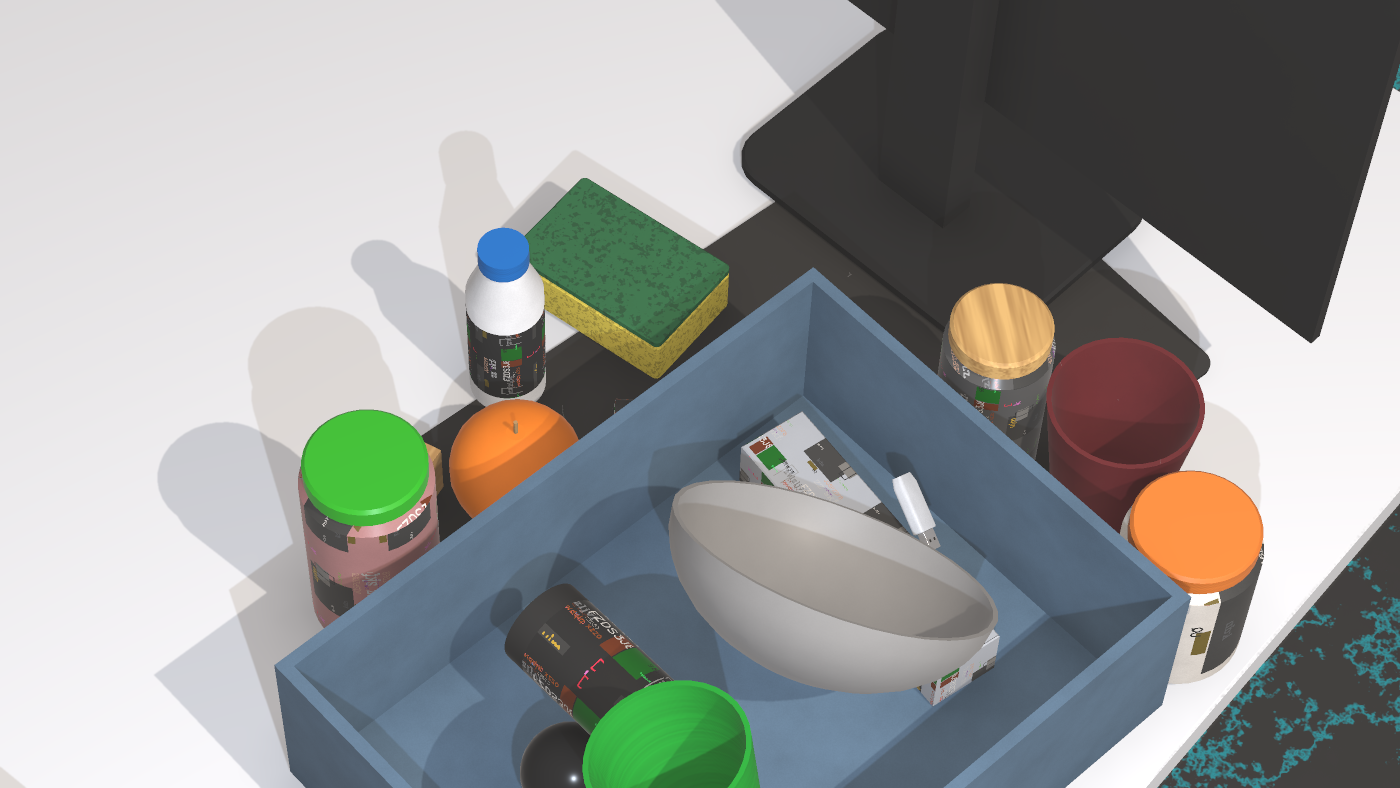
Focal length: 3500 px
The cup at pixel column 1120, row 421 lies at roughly 2.08 m from the camera.
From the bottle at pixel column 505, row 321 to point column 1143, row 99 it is 0.39 m.
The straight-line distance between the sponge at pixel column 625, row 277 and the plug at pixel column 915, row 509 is 0.24 m.
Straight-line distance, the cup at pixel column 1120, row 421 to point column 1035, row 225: 0.17 m.
